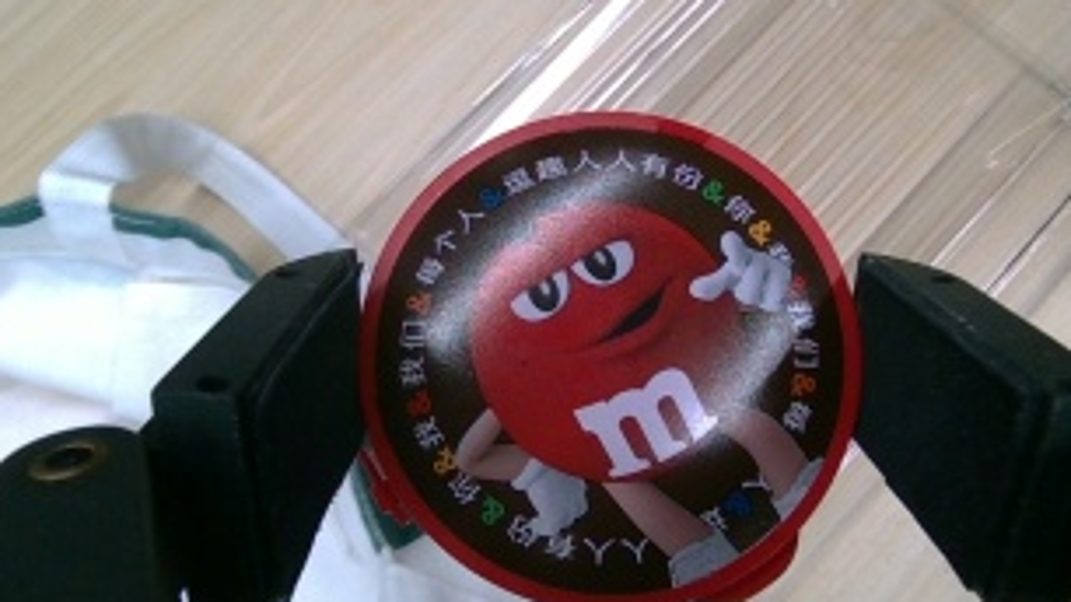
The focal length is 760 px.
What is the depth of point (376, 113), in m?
0.328
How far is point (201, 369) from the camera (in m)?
0.074
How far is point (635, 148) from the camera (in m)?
0.099
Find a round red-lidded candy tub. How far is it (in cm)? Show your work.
Pixel: (610, 358)
Opposite edges: (362, 362), (862, 362)
Span in pixels = 862 - 362 = 500 px
Actual span ≈ 6.5 cm
Depth = focal length · actual span / span in pixels = 760 · 6.5 / 500 = 9.9 cm
